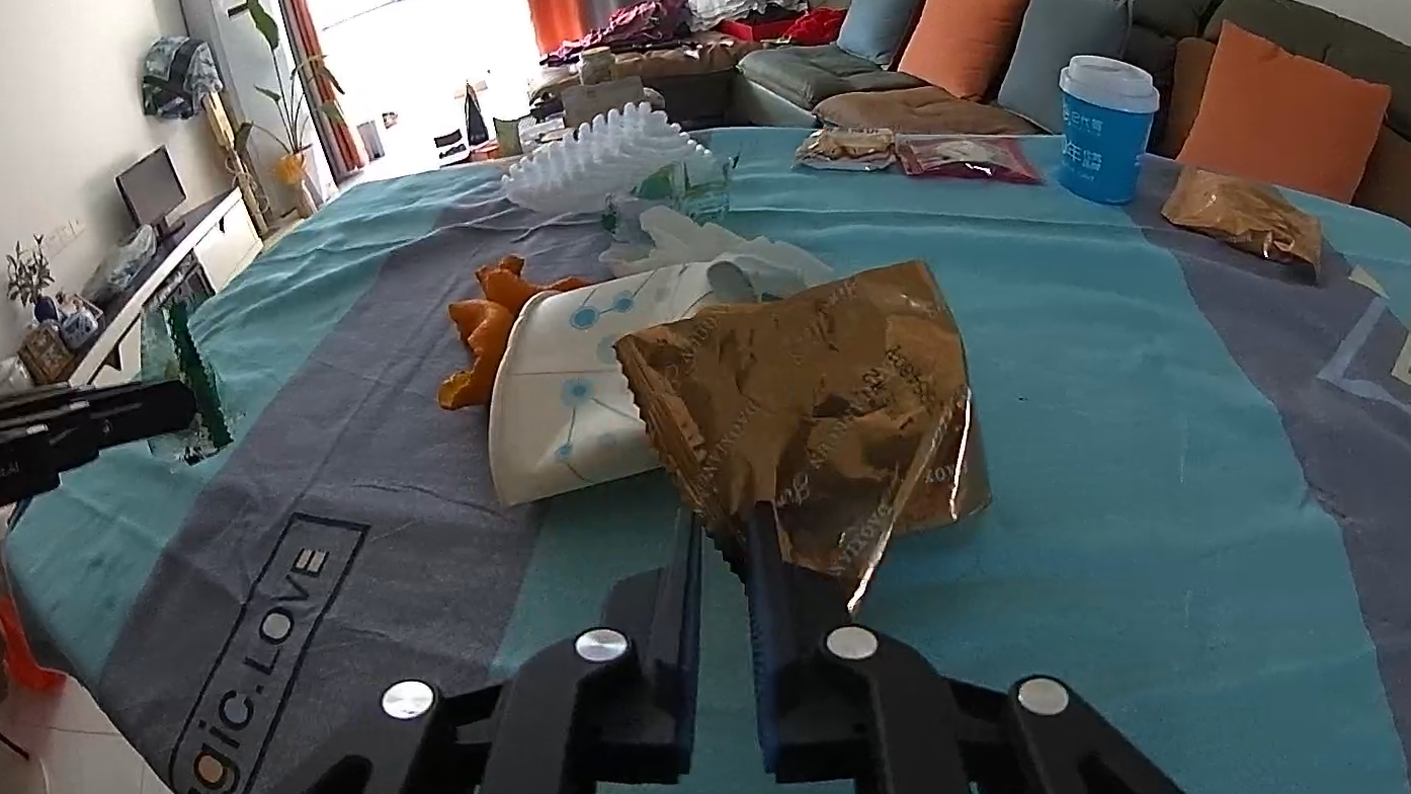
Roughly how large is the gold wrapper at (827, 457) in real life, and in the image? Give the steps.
Real span ~ 6.3 cm
Edge pixels: (771, 298), (871, 581)
Span in the image = sqrt((871 - 771)**2 + (581 - 298)**2) = 300 px
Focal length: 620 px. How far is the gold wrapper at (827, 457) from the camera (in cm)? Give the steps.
Depth = focal length * real span / span in the image = 620 * 6.3 / 300 = 13.0 cm
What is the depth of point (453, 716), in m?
0.065
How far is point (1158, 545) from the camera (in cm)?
13.7
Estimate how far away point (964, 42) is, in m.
1.482
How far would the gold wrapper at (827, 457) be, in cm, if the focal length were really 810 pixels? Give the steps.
Depth = focal length * real span / span in the image = 810 * 6.3 / 300 = 17.0 cm
